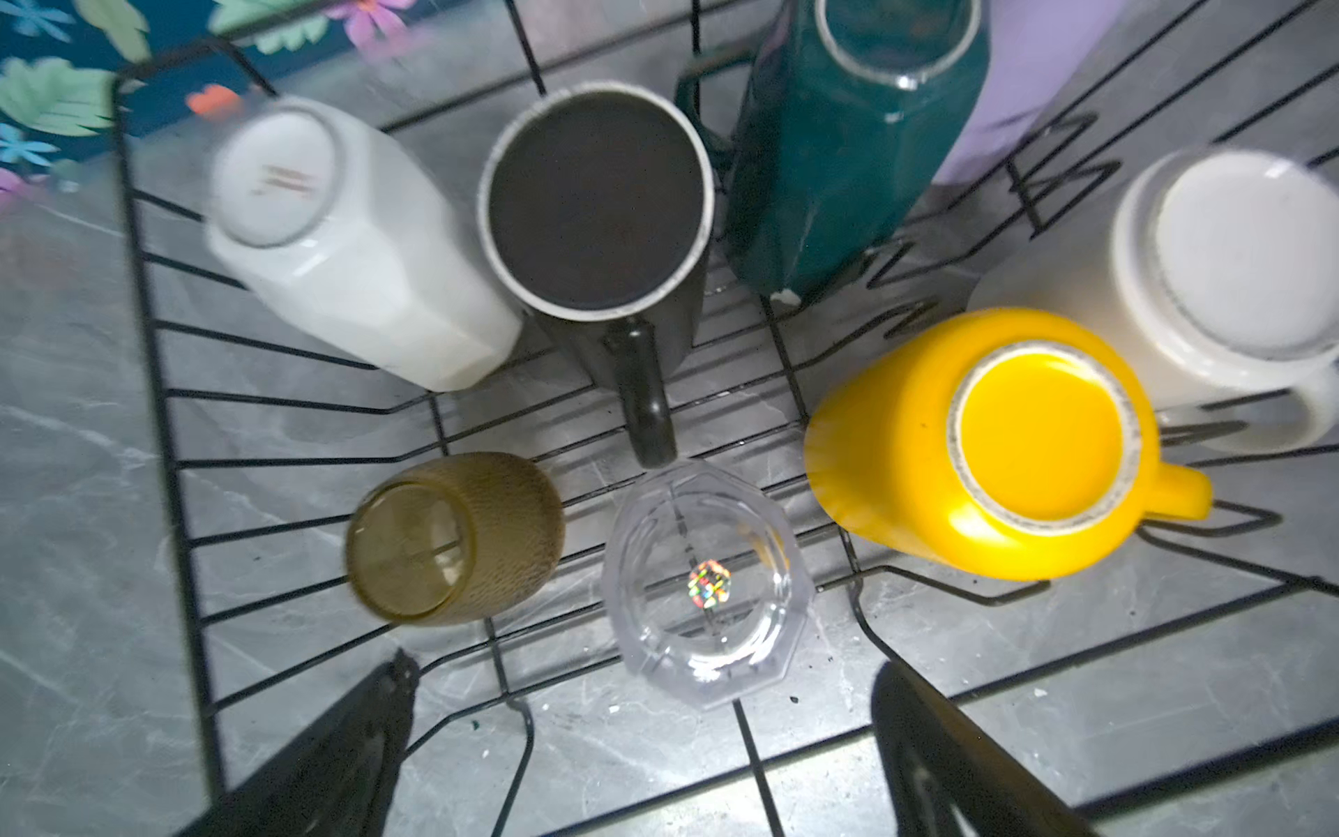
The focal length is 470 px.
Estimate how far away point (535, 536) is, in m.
0.199
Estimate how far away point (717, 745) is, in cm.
24.4
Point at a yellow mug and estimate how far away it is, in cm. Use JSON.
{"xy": [983, 448], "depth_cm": 13.3}
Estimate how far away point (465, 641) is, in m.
0.259
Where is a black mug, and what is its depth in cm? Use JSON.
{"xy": [597, 199], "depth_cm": 15.3}
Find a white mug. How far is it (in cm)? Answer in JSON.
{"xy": [332, 228], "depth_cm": 14.4}
